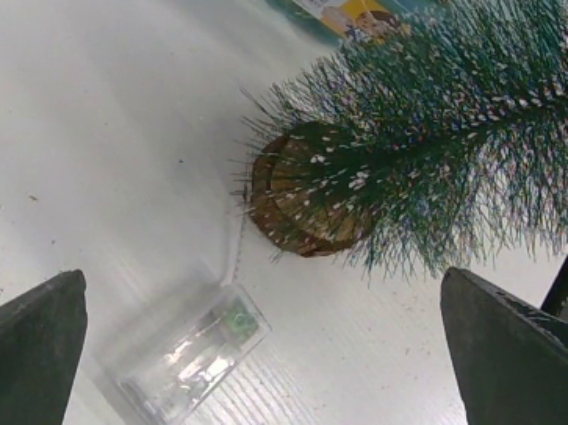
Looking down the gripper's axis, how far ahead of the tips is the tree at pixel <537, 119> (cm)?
~10.3 centimeters
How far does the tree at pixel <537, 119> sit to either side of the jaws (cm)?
11.0 centimeters right
